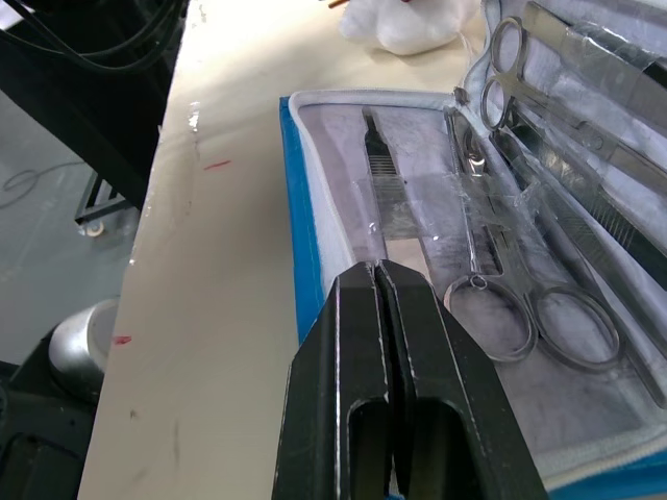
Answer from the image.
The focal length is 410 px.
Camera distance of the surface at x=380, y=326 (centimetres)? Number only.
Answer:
6.7
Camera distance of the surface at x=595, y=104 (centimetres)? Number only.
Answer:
11.5
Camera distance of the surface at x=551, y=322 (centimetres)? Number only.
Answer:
10.4
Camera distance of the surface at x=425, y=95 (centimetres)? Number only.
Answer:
17.0
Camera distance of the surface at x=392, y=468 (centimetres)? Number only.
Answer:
6.1
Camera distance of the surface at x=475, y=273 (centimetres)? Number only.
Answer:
11.2
